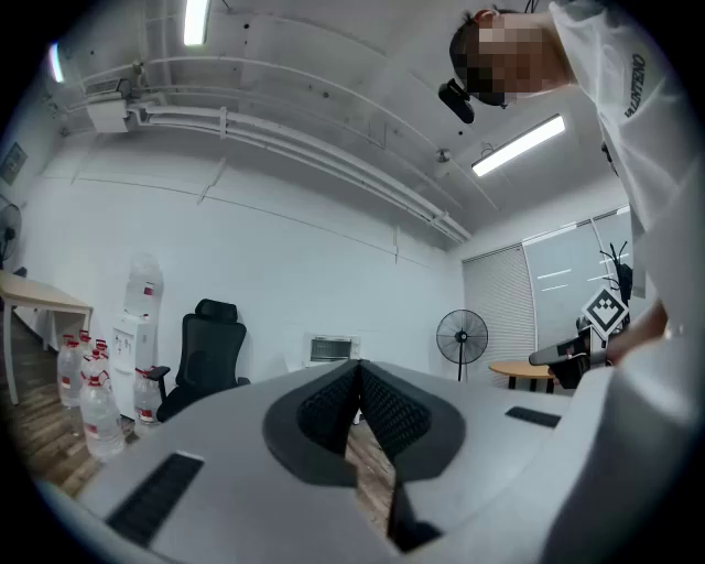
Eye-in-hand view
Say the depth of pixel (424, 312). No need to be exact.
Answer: Approximately 8 ft.
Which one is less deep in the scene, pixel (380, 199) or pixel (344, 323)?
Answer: Pixel (344, 323), I think.
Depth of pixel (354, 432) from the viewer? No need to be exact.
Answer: Pixel (354, 432) sits about 4 ft away.
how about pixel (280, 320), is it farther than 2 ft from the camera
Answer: Yes
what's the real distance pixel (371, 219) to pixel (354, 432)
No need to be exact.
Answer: Roughly 9 ft.
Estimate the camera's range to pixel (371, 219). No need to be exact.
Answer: Approximately 8 ft.
